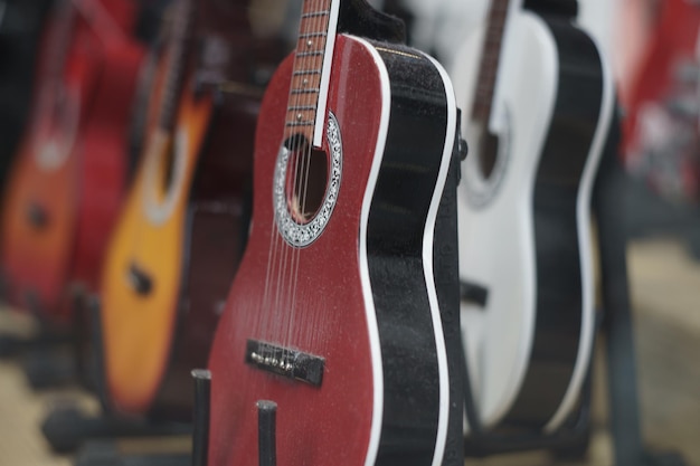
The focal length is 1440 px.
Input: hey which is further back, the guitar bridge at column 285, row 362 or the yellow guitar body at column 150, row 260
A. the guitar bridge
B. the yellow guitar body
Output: B.
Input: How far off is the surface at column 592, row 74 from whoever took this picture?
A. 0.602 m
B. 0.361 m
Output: B.
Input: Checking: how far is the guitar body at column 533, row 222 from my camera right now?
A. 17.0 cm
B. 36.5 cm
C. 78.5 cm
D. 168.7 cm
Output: B.
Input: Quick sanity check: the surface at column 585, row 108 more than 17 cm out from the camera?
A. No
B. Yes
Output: B.
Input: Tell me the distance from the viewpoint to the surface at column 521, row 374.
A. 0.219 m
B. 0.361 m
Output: B.
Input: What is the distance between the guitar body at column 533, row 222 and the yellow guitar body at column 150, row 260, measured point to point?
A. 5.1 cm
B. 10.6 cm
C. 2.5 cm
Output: B.
